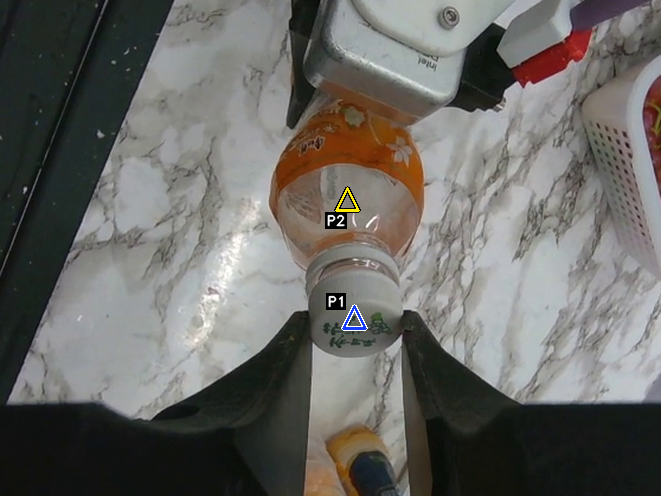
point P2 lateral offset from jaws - Left: 0.4 centimetres
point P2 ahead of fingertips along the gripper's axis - 3.7 centimetres
